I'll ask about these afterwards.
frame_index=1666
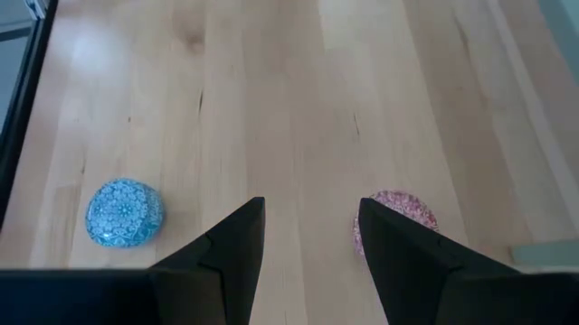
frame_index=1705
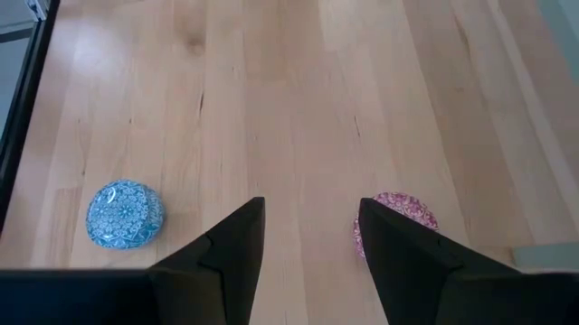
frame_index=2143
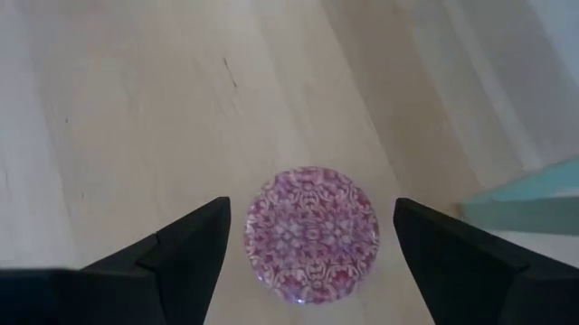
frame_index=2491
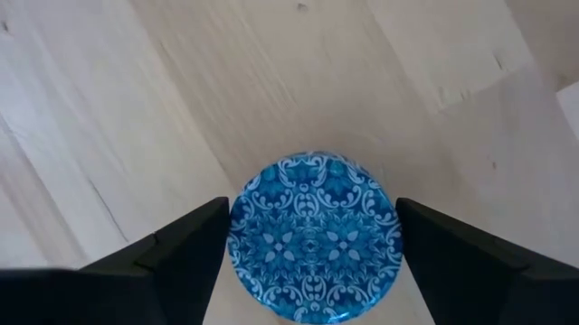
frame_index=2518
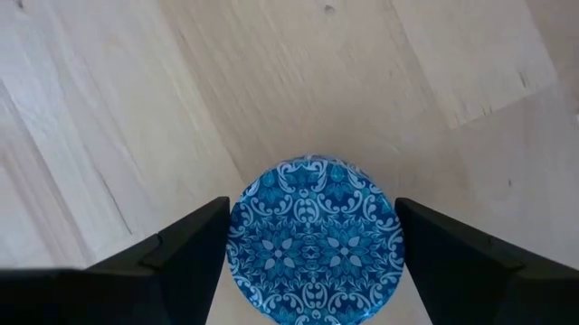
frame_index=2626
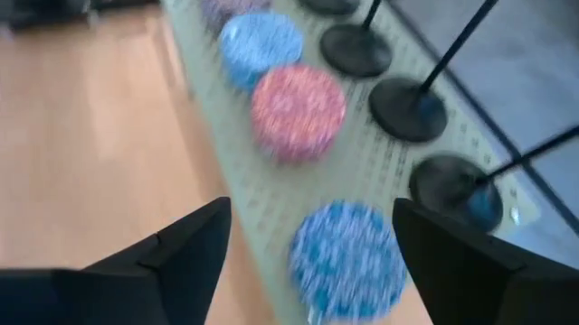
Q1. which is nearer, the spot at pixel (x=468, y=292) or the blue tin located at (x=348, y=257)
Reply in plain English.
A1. Between the spot at pixel (x=468, y=292) and the blue tin located at (x=348, y=257), the one that comes first in depth is the spot at pixel (x=468, y=292).

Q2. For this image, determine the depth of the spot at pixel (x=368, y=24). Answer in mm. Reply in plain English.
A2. The distance between the lens and the spot at pixel (x=368, y=24) is 251 mm.

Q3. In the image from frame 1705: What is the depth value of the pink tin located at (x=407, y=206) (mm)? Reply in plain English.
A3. The picture puts the pink tin located at (x=407, y=206) at a depth of 220 mm.

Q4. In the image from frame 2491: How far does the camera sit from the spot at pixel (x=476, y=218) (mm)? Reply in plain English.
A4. Looking through the camera, the spot at pixel (x=476, y=218) is about 125 mm away.

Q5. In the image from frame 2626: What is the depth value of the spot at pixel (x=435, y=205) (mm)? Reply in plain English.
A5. From where the picture was taken, the spot at pixel (x=435, y=205) is about 205 mm away.

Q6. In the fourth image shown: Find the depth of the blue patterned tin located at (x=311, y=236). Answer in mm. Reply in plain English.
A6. The camera depth at the blue patterned tin located at (x=311, y=236) is 100 mm.

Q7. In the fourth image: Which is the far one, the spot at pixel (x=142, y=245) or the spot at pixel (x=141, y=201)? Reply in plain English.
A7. Comparing how far the spot at pixel (x=142, y=245) and the spot at pixel (x=141, y=201) are from the camera, the farther is the spot at pixel (x=141, y=201).

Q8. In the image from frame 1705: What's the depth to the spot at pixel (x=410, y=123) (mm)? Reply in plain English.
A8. Seen from the camera, the spot at pixel (x=410, y=123) lies at a depth of 281 mm.

